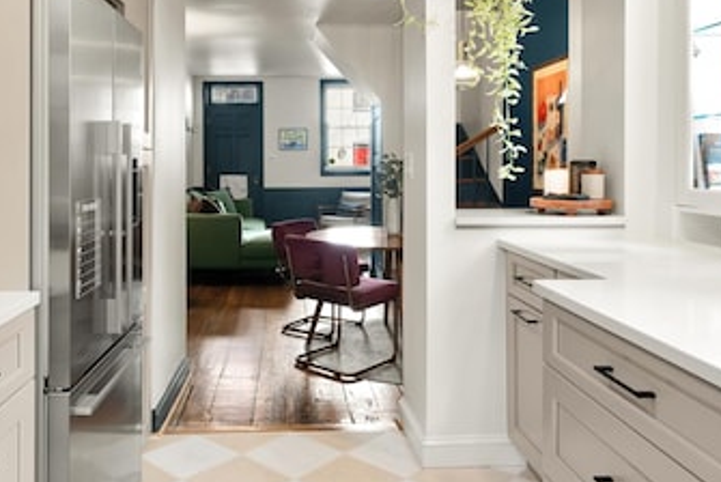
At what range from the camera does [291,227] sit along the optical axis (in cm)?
539

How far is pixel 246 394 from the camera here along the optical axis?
3.57 meters

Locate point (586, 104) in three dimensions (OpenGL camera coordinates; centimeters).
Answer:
(105, 65, -320)

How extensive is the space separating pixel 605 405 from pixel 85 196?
4.45 feet

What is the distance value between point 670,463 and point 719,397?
21 cm

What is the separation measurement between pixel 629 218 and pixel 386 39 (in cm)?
345

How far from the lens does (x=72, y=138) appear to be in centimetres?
164

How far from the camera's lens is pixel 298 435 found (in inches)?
121

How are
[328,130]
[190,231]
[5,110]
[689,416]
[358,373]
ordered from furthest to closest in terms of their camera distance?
1. [328,130]
2. [190,231]
3. [358,373]
4. [5,110]
5. [689,416]

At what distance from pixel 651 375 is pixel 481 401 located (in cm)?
156

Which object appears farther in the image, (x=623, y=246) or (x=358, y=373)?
(x=358, y=373)

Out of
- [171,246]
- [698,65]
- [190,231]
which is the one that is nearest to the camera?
[698,65]

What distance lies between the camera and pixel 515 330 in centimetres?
266

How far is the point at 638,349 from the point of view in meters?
1.39

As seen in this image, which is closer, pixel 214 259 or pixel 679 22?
pixel 679 22

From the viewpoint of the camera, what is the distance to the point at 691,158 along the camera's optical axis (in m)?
2.67

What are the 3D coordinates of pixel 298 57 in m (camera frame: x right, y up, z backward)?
(-0.76, 2.20, -7.74)

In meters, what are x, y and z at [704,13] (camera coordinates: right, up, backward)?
(1.28, 0.86, -2.54)

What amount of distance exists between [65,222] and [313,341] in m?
3.09

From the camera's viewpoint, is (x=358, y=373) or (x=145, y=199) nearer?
(x=145, y=199)

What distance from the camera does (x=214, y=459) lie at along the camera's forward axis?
2.81m

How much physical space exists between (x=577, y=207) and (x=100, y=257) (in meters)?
1.95

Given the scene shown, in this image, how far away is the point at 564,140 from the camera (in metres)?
3.43
